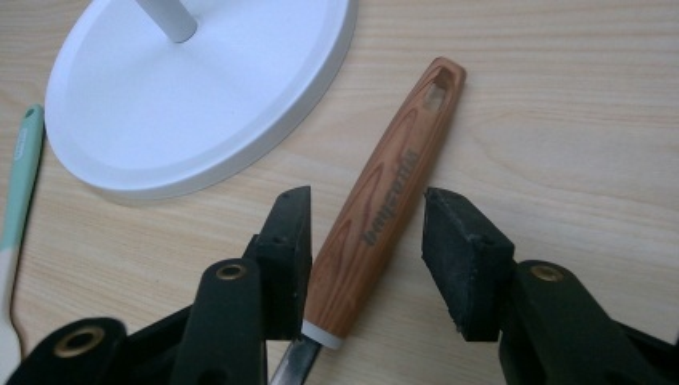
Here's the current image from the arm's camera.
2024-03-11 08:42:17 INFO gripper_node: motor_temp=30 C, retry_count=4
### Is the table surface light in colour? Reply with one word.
Yes

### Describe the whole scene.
A black two-fingered gripper reaches over a pale wood-grain surface, with a brown wood-look utensil handle lying between its fingers. A round white base with a post stands at the upper left. A green and white utensil lies along the left edge.

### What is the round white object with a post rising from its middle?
A round base of a stand

### width of the handle located at column 385, row 206?
0.024 meters

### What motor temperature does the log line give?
The log line gives a motor temperature of 30 C.

